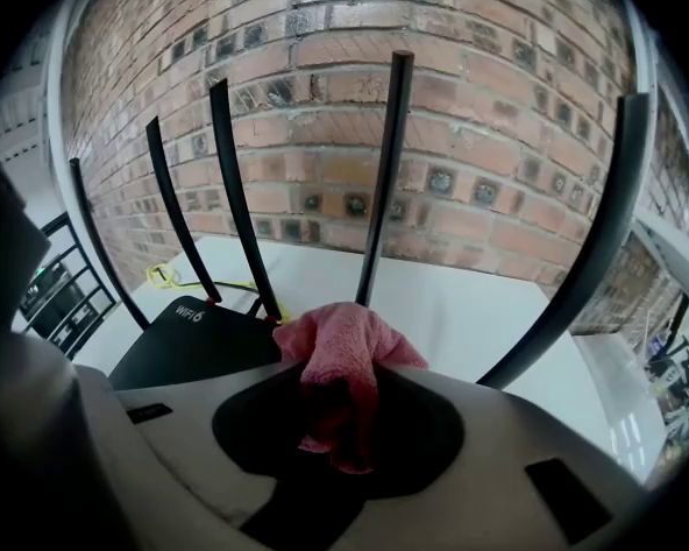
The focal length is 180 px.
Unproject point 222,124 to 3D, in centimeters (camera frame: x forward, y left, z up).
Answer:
(7.3, 7.4, 9.2)

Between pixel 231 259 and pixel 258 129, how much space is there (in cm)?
24.5

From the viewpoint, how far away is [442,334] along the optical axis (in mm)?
206

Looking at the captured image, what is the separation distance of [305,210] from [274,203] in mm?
67

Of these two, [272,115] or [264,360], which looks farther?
[272,115]

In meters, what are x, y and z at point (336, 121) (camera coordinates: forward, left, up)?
(0.210, 0.010, 0.230)

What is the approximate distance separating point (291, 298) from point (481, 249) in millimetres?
351

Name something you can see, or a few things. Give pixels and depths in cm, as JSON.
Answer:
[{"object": "cloth", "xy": [340, 357], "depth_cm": 8.5}]

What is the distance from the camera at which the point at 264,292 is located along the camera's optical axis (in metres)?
0.150

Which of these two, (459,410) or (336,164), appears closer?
(459,410)

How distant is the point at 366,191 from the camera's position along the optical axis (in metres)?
0.271

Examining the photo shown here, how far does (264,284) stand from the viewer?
0.145 m

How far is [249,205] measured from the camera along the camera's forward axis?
322mm

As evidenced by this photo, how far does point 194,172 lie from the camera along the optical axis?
0.289 meters

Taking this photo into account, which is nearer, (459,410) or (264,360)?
(459,410)

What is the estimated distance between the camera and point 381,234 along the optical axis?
0.097m

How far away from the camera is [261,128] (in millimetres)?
227

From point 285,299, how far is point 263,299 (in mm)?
88
